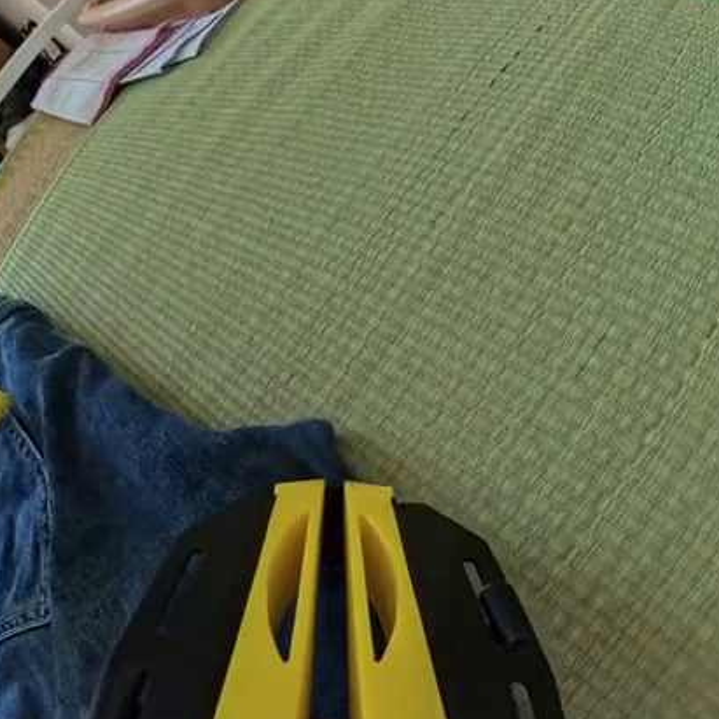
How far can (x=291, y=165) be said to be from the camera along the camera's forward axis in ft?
1.386

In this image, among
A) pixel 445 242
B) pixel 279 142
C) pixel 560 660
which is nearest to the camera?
pixel 560 660

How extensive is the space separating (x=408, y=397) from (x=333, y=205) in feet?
0.571

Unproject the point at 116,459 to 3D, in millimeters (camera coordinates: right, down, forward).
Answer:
(-176, 64, 323)

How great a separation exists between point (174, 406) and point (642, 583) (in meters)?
0.344

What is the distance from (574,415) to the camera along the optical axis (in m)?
0.248

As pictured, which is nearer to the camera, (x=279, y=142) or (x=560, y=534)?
(x=560, y=534)

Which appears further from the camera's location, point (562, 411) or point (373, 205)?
point (373, 205)

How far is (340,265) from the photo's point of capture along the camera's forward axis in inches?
13.92

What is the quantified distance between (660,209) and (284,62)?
0.416 m

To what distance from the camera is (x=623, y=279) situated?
26.5 cm

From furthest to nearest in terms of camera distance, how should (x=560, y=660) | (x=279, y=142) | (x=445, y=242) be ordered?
(x=279, y=142) → (x=445, y=242) → (x=560, y=660)

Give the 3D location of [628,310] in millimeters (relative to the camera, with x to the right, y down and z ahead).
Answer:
(148, -34, 256)

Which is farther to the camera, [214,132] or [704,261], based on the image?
[214,132]

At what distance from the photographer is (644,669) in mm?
181

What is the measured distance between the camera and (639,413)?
0.766 ft

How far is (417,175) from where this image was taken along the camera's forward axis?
356 mm

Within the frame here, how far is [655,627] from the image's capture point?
0.188 meters

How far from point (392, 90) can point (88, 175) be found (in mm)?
452

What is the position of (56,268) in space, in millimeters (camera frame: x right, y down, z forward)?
(-374, -135, 558)

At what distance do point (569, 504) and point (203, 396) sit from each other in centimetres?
26.7

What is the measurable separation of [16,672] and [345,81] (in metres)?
0.625

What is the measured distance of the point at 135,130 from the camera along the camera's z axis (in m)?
0.606
